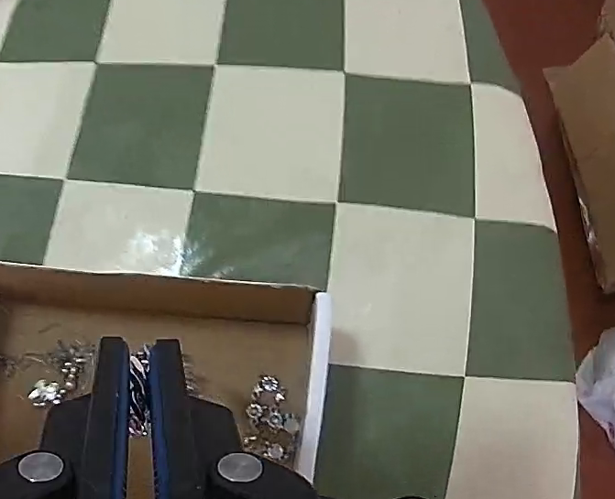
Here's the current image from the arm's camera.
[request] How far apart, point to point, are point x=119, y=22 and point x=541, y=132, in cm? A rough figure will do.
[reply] Roughly 65cm
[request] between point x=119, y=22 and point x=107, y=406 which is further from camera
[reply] Point x=119, y=22
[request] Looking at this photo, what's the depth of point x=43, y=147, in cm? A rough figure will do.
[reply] Roughly 29cm
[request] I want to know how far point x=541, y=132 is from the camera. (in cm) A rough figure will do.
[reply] Roughly 77cm
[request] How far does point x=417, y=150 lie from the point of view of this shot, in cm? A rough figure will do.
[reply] Roughly 29cm
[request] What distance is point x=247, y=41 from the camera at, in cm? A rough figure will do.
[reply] Roughly 31cm
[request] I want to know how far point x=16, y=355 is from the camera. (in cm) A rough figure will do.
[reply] Roughly 26cm
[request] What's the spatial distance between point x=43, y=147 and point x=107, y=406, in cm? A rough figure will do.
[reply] Roughly 24cm
